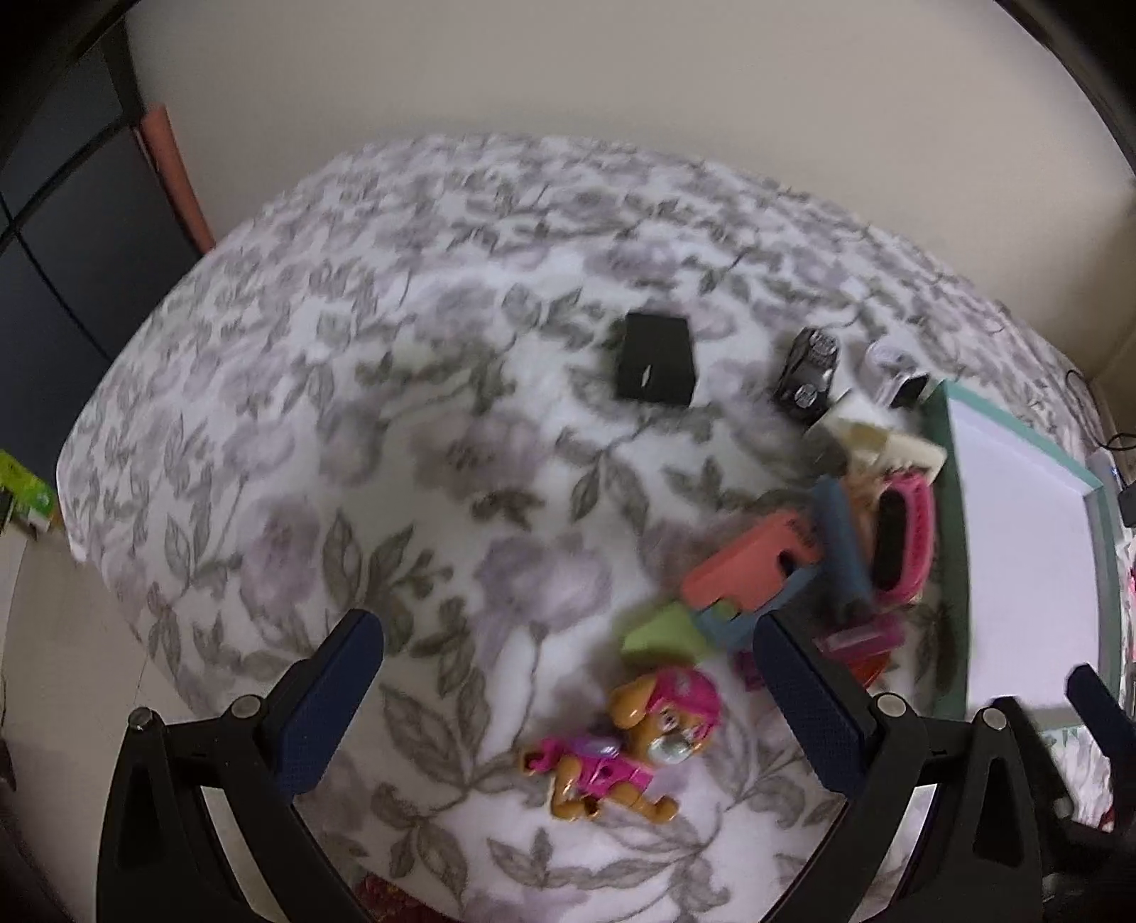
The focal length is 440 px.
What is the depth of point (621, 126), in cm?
41.1
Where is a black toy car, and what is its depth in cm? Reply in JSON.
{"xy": [802, 389], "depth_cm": 22.3}
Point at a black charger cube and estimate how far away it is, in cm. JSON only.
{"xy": [657, 353], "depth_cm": 21.8}
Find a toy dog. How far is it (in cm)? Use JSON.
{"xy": [668, 713], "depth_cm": 14.1}
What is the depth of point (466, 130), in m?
0.473
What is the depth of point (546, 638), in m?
0.183
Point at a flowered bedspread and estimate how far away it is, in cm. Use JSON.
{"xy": [368, 405], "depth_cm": 24.3}
